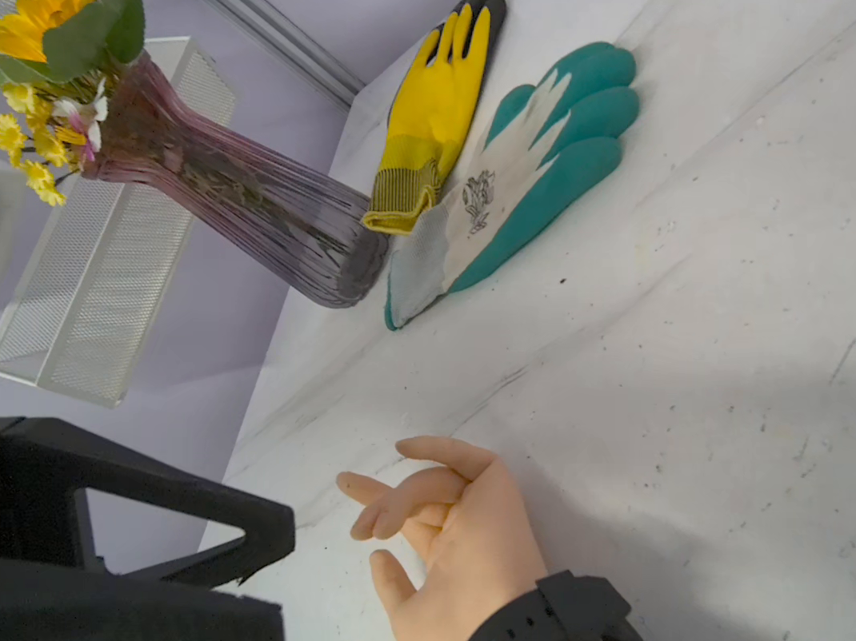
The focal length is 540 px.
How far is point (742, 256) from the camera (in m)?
0.227
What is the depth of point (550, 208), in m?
0.314
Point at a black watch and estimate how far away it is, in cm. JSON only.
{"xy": [572, 611], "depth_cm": 17.0}
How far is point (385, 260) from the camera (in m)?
0.487
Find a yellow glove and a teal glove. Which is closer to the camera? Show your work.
Yellow glove: at (438, 94), depth: about 46.6 cm
Teal glove: at (550, 151), depth: about 31.4 cm
Depths: 31.4 < 46.6
Closer: teal glove
